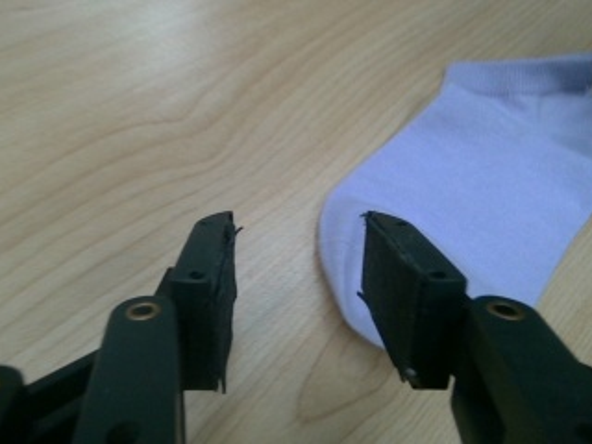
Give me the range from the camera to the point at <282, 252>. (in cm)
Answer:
Around 14.9 centimeters.
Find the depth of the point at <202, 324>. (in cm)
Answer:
Around 7.1 centimeters.
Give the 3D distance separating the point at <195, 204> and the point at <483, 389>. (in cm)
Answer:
Around 11.4 centimeters.
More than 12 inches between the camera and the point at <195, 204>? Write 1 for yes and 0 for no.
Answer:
0
